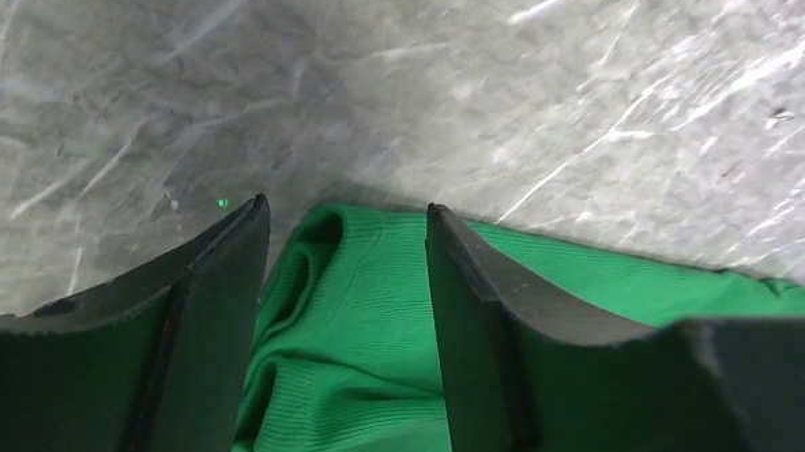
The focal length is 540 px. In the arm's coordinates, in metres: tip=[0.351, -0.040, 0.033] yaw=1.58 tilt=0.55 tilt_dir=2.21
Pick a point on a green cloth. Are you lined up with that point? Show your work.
Green cloth: pixel (343, 384)
Going straight down, the gripper lands at: (316, 169)
Offset right in the picture ≈ 0.002 m
Offset up in the picture ≈ -0.099 m
Picture right, in the arm's axes = (cos(yaw), sin(yaw)) = (cos(1.58), sin(1.58)) = (-0.009, 1.000)
Picture up, in the arm's axes = (-sin(yaw), cos(yaw)) = (-1.000, -0.009)
Move = offset right × picture right + offset up × picture up = 0.002 × (-0.009, 1.000) + (-0.099) × (-1.000, -0.009) = (0.099, 0.003) m
New position = tip + move = (0.351, -0.040) + (0.099, 0.003) = (0.450, -0.037) m
Length of the move = √(0.099² + 0.003²) = 0.099 m
Lined up (within 0.02 m)? 0.099 ≥ 0.02, so no
